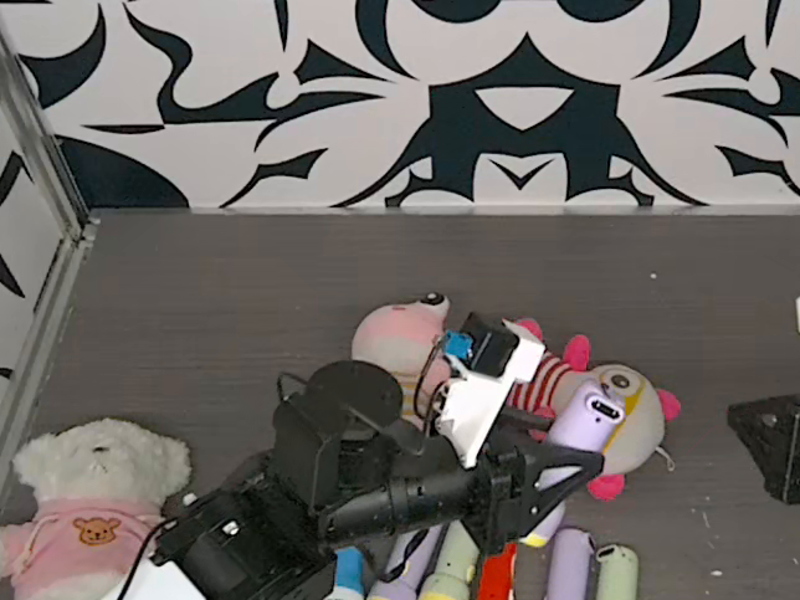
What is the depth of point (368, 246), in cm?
123.6
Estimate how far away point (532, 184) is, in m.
1.248
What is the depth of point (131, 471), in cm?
88.5
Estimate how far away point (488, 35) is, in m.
1.066
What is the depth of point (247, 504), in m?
0.565
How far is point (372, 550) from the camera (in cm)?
61.5
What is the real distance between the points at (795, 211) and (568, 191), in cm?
30.8
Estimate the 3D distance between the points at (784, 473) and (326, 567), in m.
0.295
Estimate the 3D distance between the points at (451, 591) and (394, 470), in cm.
33.7
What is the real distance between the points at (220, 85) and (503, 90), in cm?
33.9
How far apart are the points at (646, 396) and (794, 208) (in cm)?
44.9
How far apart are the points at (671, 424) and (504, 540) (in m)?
0.444
